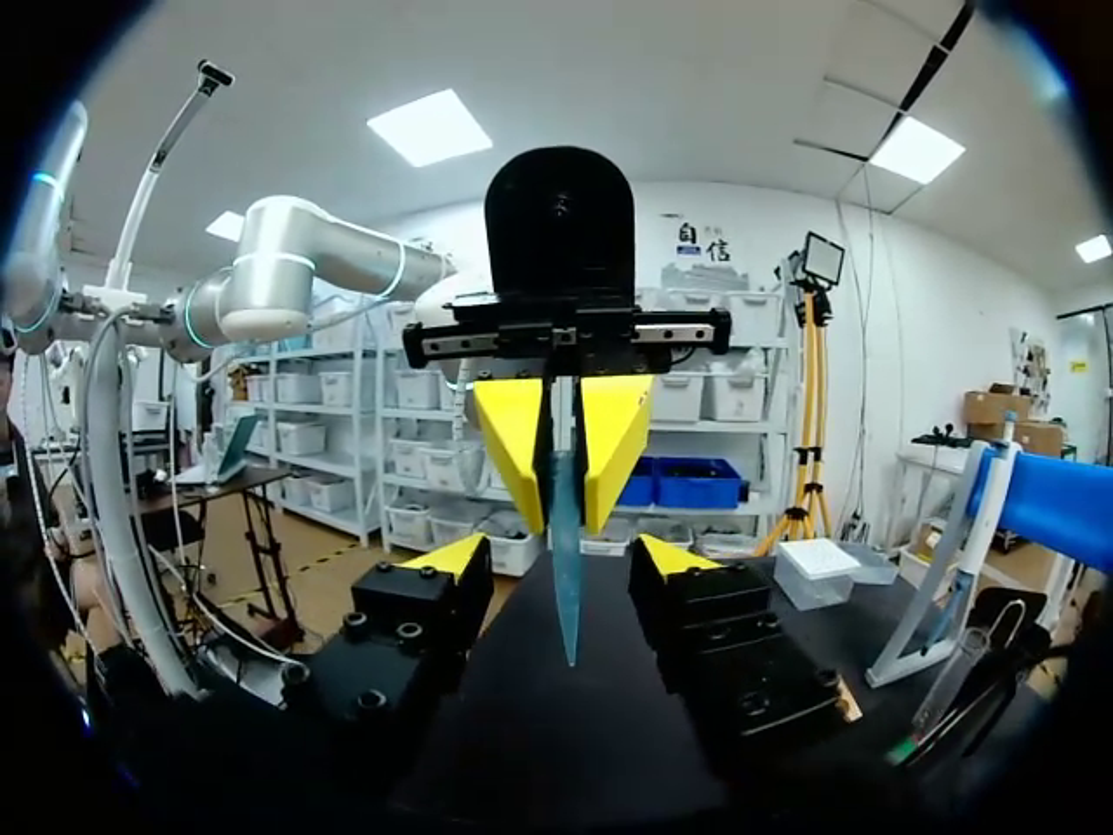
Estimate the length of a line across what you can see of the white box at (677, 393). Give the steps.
Physical size ≈ 22.0 cm
Endpoints: (677, 374), (677, 421)
Apparent size = 421 − 374 = 47 px
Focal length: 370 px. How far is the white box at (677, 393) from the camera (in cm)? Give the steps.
Distance from the camera = focal length × physical size ÷ apparent size = 370 × 22.0 ÷ 47 = 173.2 cm
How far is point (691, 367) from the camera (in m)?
2.04
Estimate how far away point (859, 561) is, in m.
0.46
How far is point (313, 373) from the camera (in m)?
2.86
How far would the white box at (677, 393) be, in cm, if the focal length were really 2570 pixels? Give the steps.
Distance from the camera = focal length × physical size ÷ apparent size = 2570 × 22.0 ÷ 47 = 1203.0 cm
